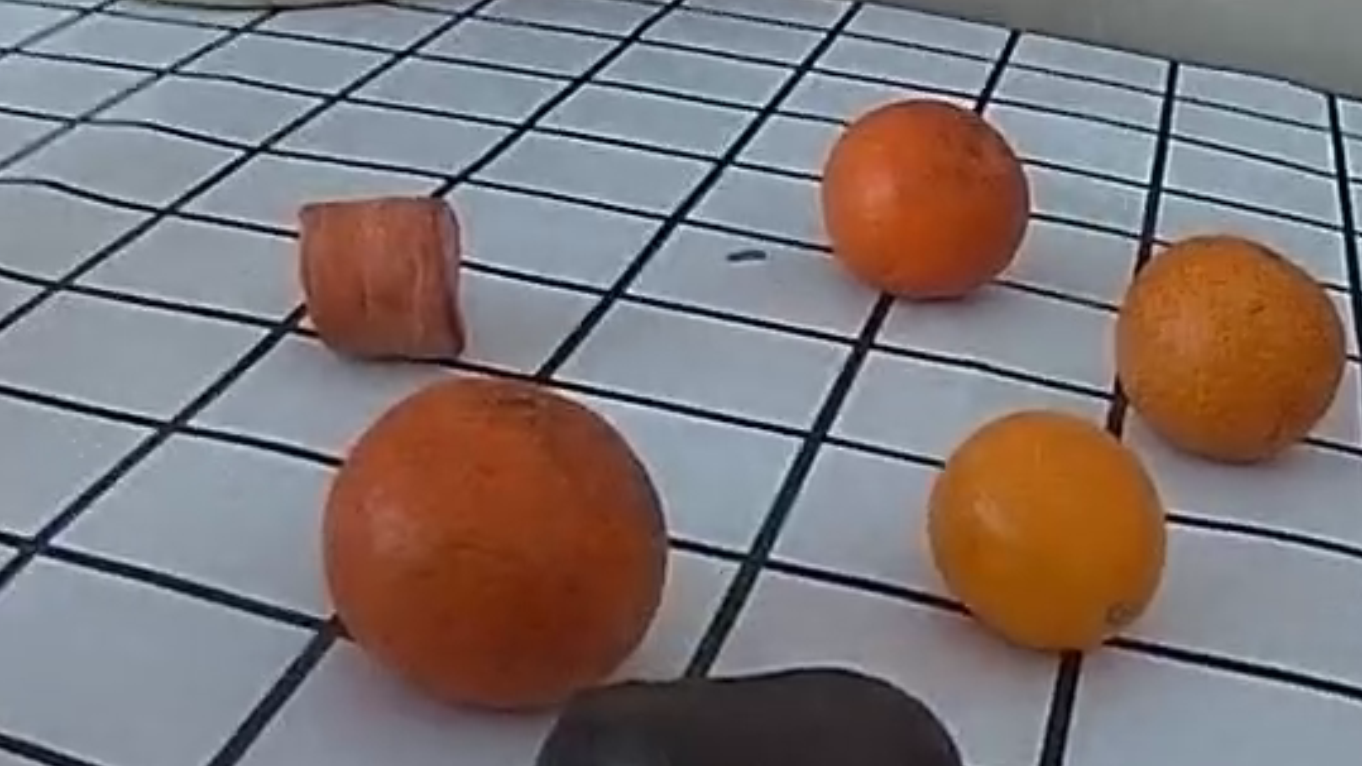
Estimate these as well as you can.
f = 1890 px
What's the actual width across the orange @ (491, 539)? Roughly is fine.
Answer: 4 centimetres
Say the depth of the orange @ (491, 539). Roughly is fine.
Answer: 22 centimetres
